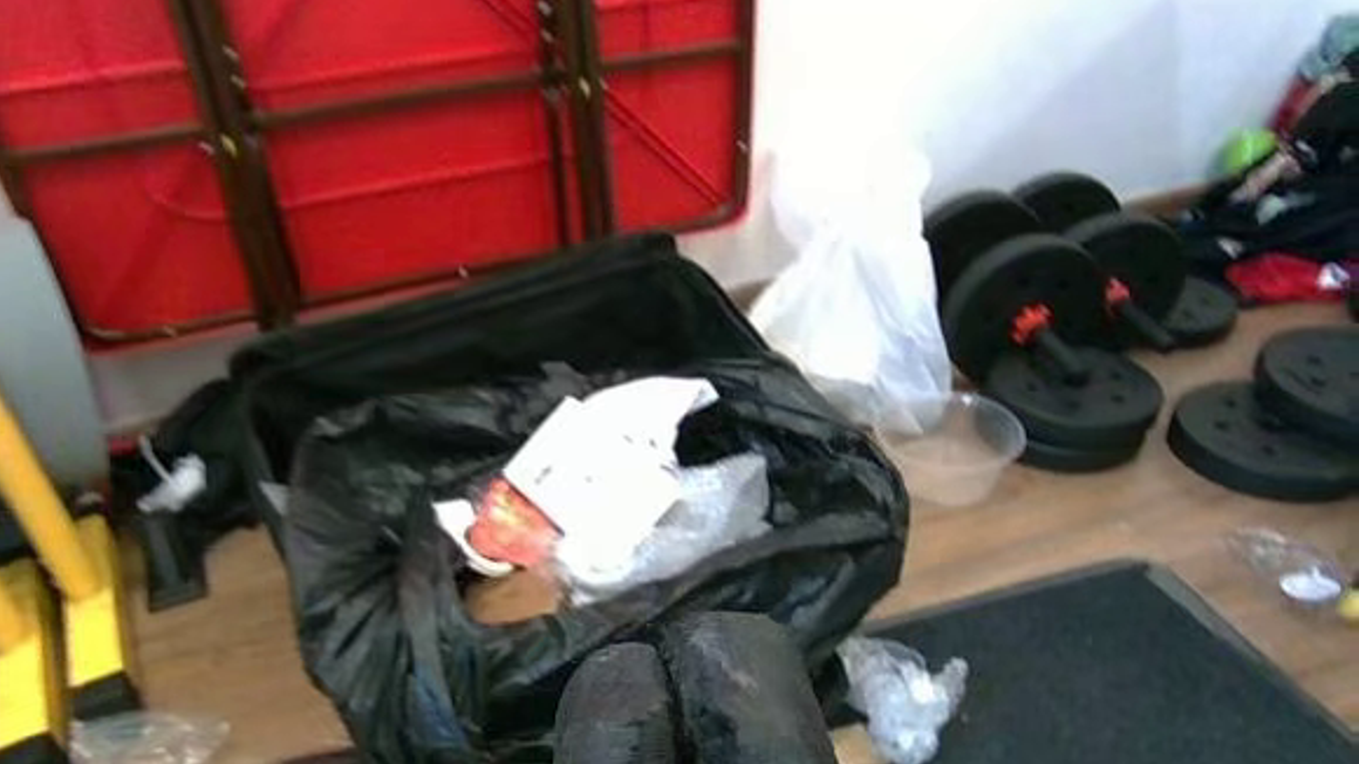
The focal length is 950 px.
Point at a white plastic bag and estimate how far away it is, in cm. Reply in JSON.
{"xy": [851, 312], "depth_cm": 122.8}
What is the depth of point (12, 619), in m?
0.944
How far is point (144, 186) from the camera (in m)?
1.029
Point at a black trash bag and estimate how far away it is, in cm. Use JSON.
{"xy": [439, 692], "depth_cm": 66.6}
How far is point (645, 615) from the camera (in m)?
0.742
